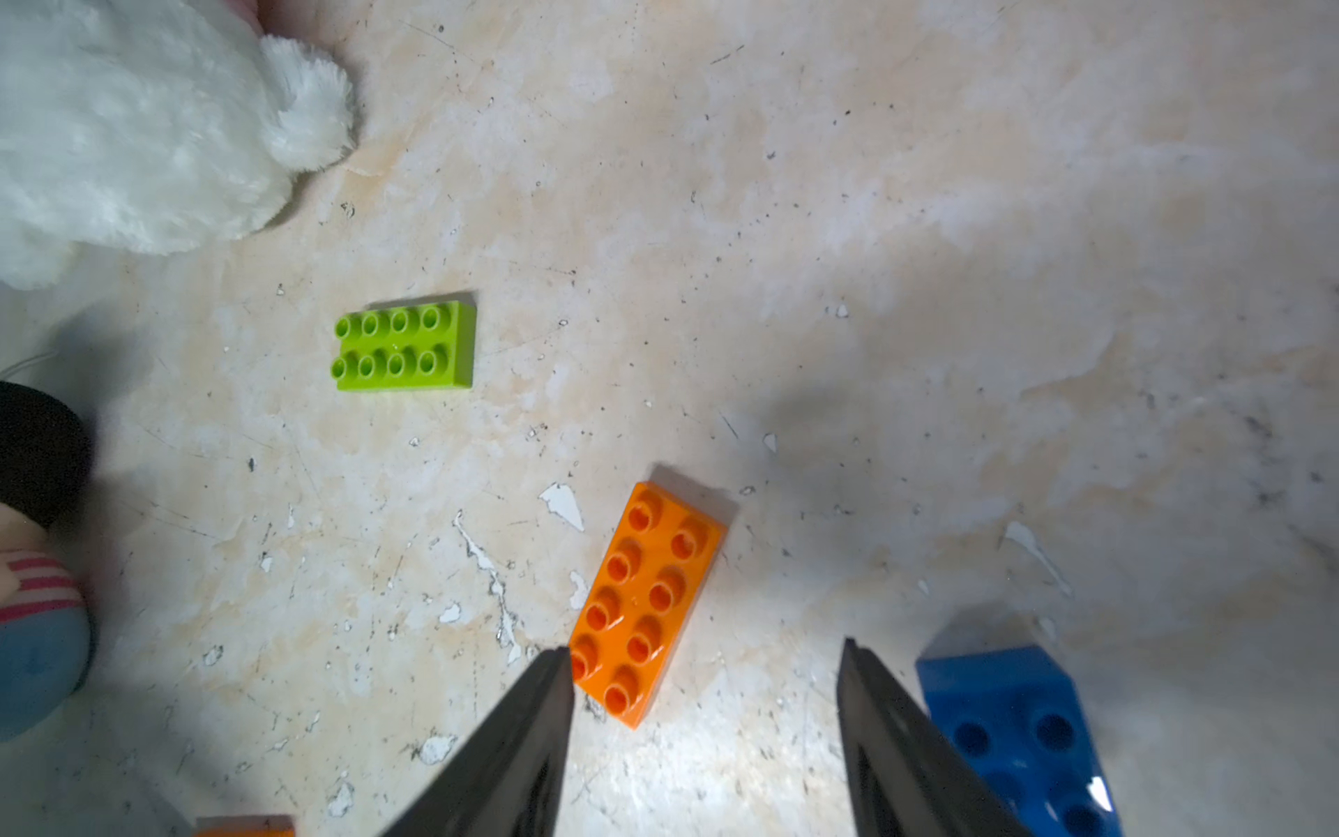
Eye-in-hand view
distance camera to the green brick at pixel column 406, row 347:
18.5 centimetres
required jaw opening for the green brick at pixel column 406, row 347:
3.1 centimetres
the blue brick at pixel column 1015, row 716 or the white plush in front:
the blue brick
